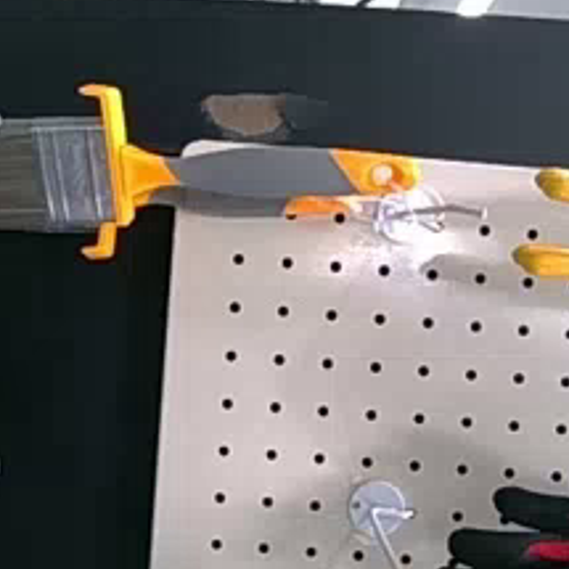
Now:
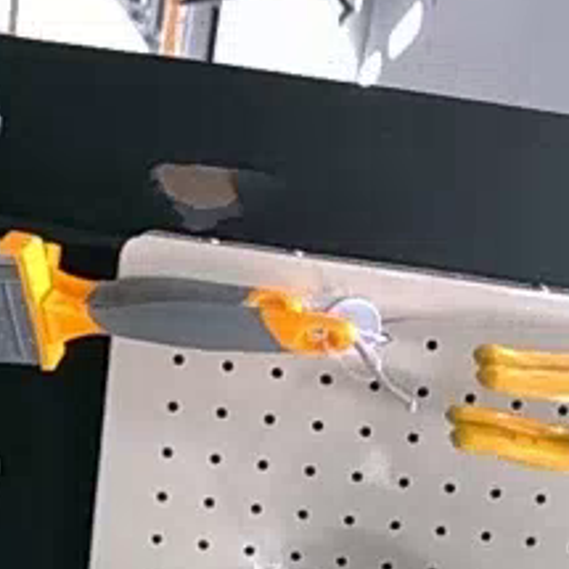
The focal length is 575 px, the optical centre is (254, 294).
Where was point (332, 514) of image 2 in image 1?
[401, 413]
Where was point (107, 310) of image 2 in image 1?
[180, 163]
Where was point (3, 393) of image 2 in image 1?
[66, 317]
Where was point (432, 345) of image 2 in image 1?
[485, 230]
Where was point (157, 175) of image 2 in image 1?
[206, 107]
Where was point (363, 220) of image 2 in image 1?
[403, 134]
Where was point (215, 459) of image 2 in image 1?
[279, 360]
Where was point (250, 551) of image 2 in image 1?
[319, 459]
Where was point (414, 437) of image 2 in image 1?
[476, 327]
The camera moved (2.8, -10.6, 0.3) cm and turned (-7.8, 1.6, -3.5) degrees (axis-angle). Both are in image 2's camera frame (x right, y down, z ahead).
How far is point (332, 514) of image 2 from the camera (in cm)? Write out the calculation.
Same point in image 1: (401, 413)
Lens distortion: small
With the camera's turn undone = (401, 413) rotated by (7.8, -1.6, 3.5) degrees = (376, 341)
Shift in y = 341 - 514 = -173 px
Pixels from centre = 341 - 294 = 47 px
Depth = (focal length × move down - pixels from centre × move ahead) / shift = (575 × (-10.6) - 47 × 0.3) / (-173) = (-6095 - 14.1) / (-173) = -6109.1 / (-173) = 35.3 cm
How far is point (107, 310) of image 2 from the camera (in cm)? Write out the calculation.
Same point in image 1: (180, 163)
Lens distortion: small
With the camera's turn undone = (180, 163) rotated by (7.8, -1.6, 3.5) degrees = (171, 72)
Shift in y = 72 - 310 = -238 px
Pixels from centre = 72 - 294 = -222 px
Depth = (focal length × move down - pixels from centre × move ahead) / shift = (575 × (-10.6) - (-222) × 0.3) / (-238) = (-6095 - (-66.6)) / (-238) = -6028.4 / (-238) = 25.3 cm
